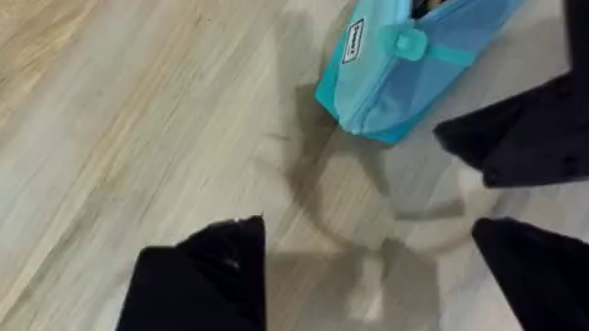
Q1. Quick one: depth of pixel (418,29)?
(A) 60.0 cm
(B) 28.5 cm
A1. (B) 28.5 cm

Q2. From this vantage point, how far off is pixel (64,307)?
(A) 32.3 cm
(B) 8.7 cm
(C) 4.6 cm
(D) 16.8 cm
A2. (A) 32.3 cm

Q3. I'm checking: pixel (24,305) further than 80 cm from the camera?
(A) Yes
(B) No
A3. (B) No

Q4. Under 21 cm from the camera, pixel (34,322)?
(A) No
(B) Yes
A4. (A) No

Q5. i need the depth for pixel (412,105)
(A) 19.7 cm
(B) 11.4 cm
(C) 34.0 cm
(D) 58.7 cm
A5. (C) 34.0 cm

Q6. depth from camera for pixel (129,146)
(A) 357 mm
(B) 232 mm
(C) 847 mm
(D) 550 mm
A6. (A) 357 mm

